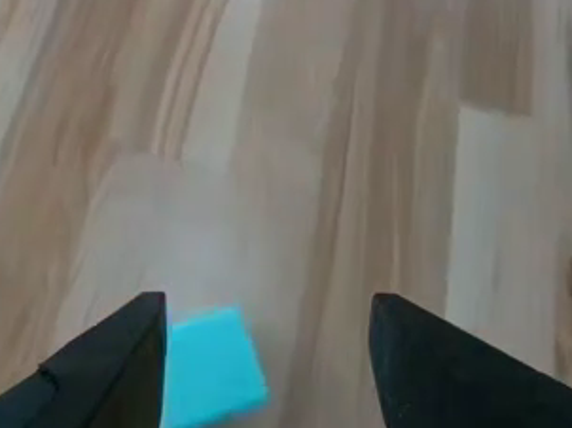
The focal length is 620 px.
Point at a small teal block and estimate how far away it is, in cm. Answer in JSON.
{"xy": [214, 383], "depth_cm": 17.2}
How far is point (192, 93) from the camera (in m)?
0.232
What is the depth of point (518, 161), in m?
0.248
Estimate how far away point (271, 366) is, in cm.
20.6
